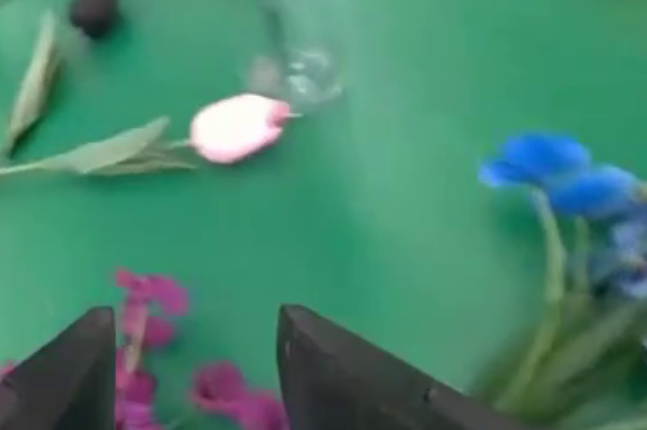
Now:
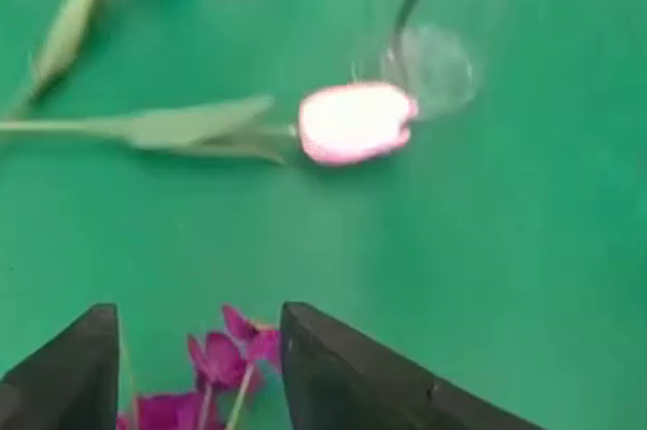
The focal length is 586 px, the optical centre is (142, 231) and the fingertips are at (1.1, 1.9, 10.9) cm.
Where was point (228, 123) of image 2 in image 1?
[140, 142]
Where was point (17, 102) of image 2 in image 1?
out of view
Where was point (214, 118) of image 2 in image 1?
[128, 142]
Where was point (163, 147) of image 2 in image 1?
[100, 170]
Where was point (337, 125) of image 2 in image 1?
[221, 132]
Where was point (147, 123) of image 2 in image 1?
[82, 155]
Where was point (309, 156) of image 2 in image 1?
[208, 159]
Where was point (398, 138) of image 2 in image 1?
[271, 132]
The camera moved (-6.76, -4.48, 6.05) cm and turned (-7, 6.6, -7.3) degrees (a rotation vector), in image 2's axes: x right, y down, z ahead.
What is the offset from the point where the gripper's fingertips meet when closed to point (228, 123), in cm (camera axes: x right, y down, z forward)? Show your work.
Same point in image 1: (140, 142)
Lens distortion: small
Without the rotation = (140, 142) rotated by (7, -6.6, 7.3) degrees = (88, 62)
Parallax in x = 88 - 228 = -140 px
Pixels from centre = 88 - 142 = -54 px
Depth = (focal length * move right - pixels from centre * move ahead) / parallax = (586 * (-6.76) - (-54) * 6.05) / (-140) = (-3961.36 - (-326.7)) / (-140) = -3634.66 / (-140) = 26.0 cm
Right of the camera = (x - centre x) * depth / focal length = (228 - 142) * 26.0 / 586 = 3.8 cm
Down from the camera = (y - centre y) * depth / focal length = (123 - 231) * 26.0 / 586 = -4.8 cm
Offset = (right, down, depth) - fingertips = (3.8, -4.8, 26.0) - (1.1, 1.9, 10.9) = (2.7, -6.7, 15.1) cm
Between the fingers? no
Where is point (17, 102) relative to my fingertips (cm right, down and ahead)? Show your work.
Same point in image 1: out of view, so can't triangulate
Depth ~ 32.5 cm
Right of the camera = (x - centre x) * depth / focal length = (17 - 142) * 32.5 / 586 = -6.9 cm
Down from the camera = (y - centre y) * depth / focal length = (102 - 231) * 32.5 / 586 = -7.2 cm
Offset = (right, down, depth) - fingertips = (-6.9, -7.2, 32.5) - (1.1, 1.9, 10.9) = (-8.0, -9.1, 21.6) cm
Between the fingers? no
